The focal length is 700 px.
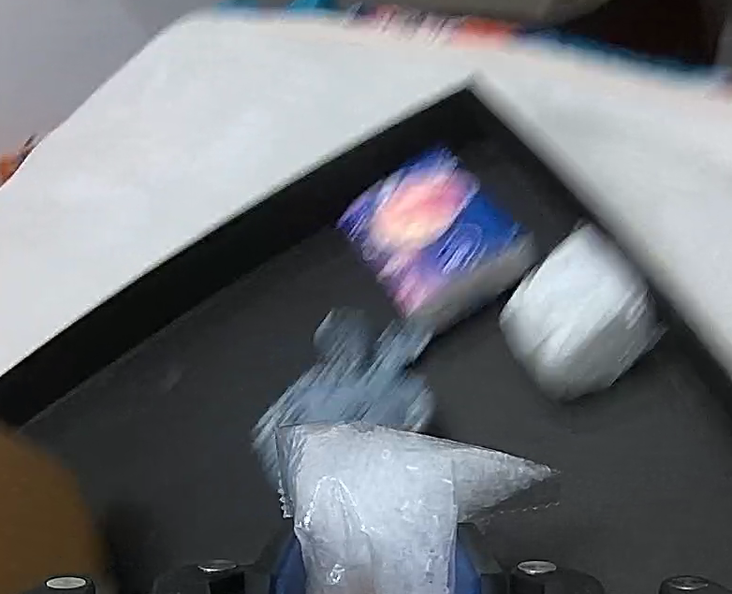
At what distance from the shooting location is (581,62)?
32.4 cm

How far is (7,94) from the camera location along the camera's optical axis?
1.363 m

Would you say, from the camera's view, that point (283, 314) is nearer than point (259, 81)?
Yes

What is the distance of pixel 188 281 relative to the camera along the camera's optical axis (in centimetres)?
32.0

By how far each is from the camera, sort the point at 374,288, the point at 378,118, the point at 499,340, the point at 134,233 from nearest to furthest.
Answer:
1. the point at 499,340
2. the point at 374,288
3. the point at 378,118
4. the point at 134,233

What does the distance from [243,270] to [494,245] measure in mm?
127

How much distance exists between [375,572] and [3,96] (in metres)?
1.561

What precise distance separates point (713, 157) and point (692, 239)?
4.2cm

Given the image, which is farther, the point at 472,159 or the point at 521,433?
the point at 472,159

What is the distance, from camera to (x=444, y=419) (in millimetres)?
239

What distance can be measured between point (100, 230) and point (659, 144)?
1.170 feet

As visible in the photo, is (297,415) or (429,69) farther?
(429,69)

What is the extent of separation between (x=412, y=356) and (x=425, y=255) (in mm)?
38

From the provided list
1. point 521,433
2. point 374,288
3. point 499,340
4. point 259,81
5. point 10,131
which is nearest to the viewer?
point 521,433

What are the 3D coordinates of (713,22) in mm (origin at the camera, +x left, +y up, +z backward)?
(-323, 267, -565)

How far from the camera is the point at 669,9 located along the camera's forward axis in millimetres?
498

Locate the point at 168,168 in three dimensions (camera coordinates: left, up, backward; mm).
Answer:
(134, 89, -461)

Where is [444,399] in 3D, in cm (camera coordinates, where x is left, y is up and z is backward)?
(-2.8, -3.6, -24.4)

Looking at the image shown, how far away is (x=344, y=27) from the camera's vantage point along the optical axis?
0.459 m

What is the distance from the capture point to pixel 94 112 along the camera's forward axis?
2.032 feet

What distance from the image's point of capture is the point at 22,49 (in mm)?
1351

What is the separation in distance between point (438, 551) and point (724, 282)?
163 mm

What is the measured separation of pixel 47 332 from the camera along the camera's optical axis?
0.407 meters
